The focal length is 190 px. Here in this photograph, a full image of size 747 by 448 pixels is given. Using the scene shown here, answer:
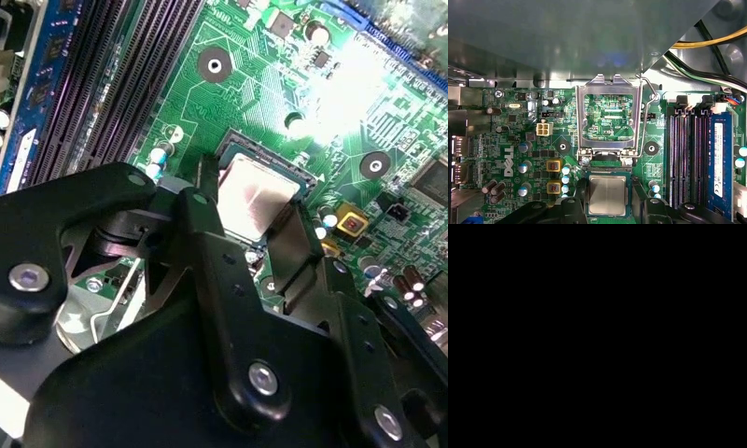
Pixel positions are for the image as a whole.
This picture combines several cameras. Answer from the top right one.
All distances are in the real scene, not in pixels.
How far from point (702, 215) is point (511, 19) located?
0.12 metres

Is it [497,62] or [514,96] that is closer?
[497,62]

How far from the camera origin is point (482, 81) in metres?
0.17

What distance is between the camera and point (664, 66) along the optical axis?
170mm

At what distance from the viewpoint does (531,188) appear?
6.35 inches

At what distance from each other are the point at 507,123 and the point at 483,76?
1.77 inches

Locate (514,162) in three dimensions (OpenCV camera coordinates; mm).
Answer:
(-72, 43, 162)

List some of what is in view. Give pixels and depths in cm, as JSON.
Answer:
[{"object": "green motherboard", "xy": [657, 116], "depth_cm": 16.2}]

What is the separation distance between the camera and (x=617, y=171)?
15.5 cm

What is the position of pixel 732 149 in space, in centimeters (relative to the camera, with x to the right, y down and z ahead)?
(9.2, 2.5, 12.8)

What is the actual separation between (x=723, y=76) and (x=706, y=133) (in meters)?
0.05

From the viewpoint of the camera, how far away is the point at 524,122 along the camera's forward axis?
6.41 inches

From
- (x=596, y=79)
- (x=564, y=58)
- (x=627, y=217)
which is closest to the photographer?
(x=564, y=58)

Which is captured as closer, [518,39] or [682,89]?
[518,39]

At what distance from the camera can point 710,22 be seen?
6.82 inches

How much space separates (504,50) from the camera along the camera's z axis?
94 millimetres

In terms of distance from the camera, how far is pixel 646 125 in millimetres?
162
